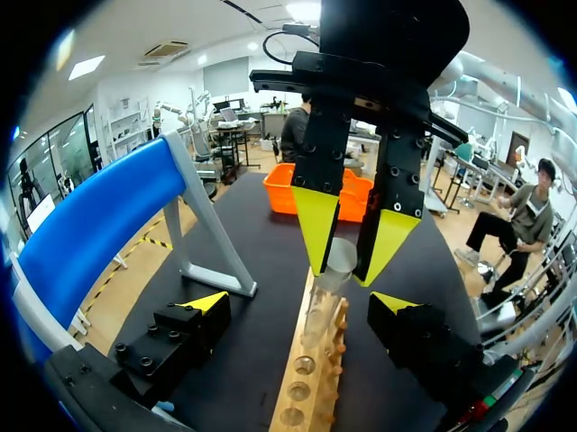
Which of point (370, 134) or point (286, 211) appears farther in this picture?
point (370, 134)

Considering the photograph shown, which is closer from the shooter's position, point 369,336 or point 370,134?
point 369,336

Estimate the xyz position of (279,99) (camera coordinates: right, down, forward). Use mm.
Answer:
(-511, -3430, 4374)

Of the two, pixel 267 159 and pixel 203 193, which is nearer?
pixel 203 193

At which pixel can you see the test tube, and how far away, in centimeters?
(329, 287), 9.6 centimeters

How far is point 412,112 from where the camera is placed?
2.93 inches

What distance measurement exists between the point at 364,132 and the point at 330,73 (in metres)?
1.882

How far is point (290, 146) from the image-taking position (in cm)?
173.1

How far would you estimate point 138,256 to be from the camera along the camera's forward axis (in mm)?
1320

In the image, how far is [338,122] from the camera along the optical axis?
0.080 m

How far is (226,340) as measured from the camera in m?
0.240

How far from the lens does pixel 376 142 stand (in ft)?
4.729

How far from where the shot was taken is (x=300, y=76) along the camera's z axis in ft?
0.263

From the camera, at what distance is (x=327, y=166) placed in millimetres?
77

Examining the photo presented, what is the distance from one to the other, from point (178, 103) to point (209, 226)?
5.800m

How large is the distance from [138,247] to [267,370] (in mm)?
1954

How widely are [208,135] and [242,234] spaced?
2712mm

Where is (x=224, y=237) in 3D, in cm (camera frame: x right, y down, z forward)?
(-9.9, 1.6, 24.6)
